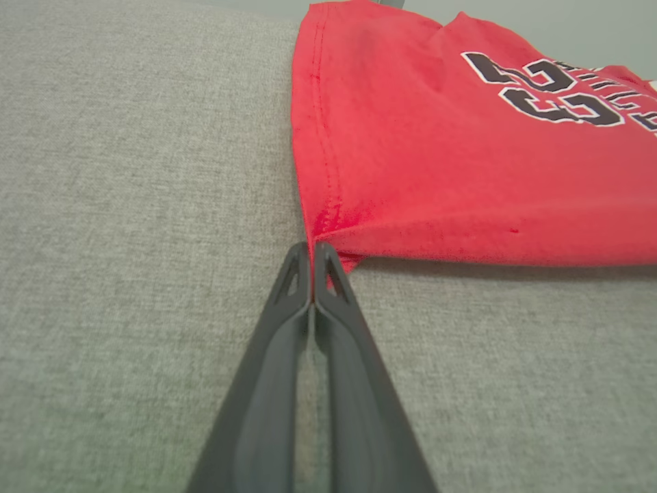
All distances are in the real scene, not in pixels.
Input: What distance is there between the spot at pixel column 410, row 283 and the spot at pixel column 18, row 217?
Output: around 13.3 cm
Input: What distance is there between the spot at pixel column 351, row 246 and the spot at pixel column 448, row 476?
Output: around 6.8 cm
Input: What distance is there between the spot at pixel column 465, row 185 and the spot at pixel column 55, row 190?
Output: around 15.7 cm
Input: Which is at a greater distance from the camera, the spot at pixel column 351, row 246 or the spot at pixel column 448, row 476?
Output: the spot at pixel column 351, row 246
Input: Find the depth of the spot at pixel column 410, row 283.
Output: around 11.6 cm
